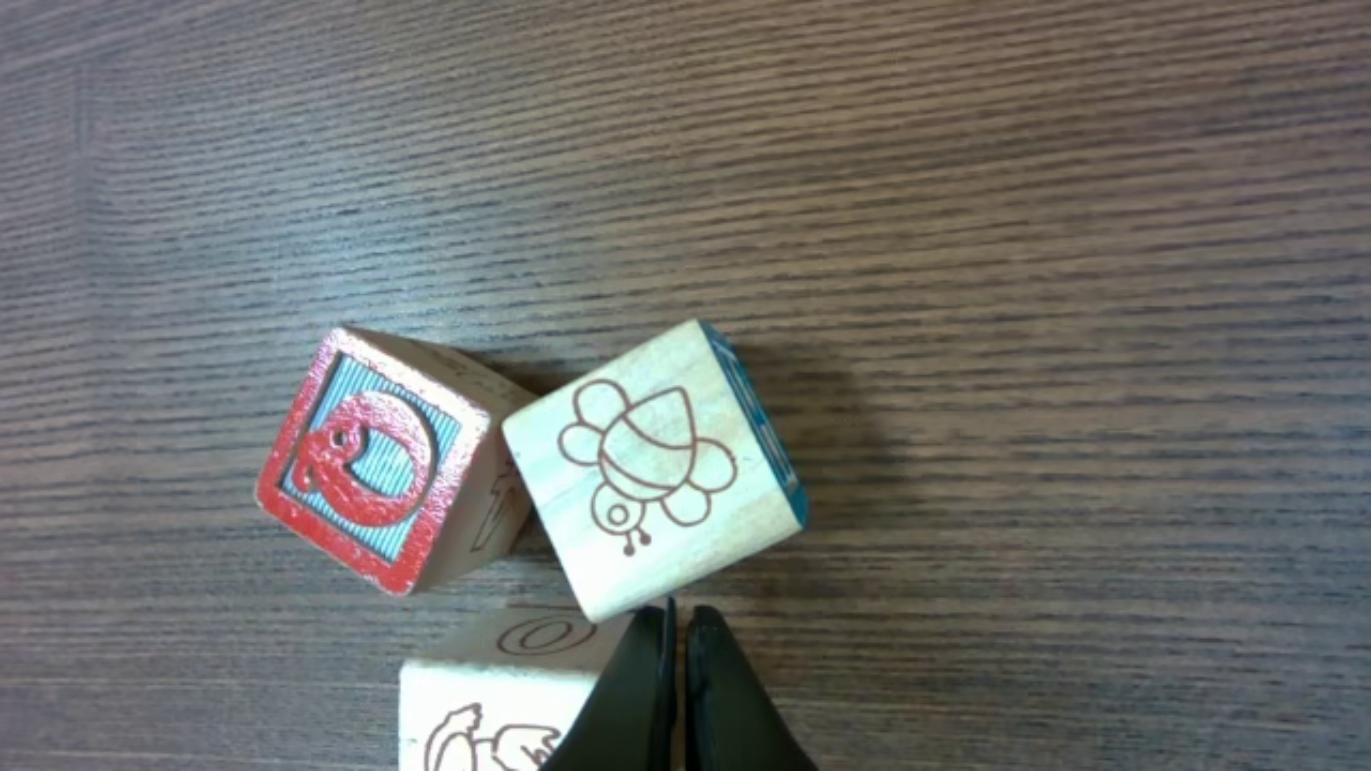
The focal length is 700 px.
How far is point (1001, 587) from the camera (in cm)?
10.6
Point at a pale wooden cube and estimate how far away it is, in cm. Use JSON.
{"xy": [650, 457], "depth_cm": 8.8}
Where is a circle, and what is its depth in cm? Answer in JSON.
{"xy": [545, 635], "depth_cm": 10.5}
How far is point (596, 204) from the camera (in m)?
0.124
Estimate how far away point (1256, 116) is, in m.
0.102
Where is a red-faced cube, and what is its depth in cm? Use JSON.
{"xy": [393, 482], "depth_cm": 9.7}
